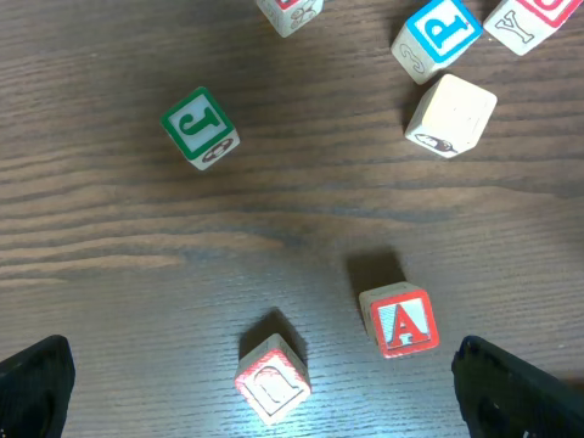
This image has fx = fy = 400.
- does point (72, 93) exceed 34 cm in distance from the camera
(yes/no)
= no
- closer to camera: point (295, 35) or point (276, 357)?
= point (276, 357)
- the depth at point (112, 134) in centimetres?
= 23.1
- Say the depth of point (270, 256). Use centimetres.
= 23.2
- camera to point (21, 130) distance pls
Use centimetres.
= 22.9
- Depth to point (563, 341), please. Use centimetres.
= 23.8
